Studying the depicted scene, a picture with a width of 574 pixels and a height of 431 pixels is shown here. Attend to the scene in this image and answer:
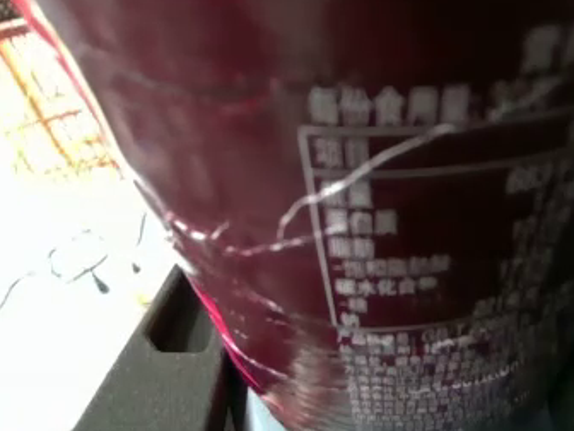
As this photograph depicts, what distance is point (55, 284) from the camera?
1363 mm

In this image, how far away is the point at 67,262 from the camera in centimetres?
138.9

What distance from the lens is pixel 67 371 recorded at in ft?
3.97

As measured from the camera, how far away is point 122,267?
1.31 metres

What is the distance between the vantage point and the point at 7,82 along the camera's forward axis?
0.76 m

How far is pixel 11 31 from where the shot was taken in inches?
27.27

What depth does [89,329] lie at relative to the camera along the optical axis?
1252 millimetres
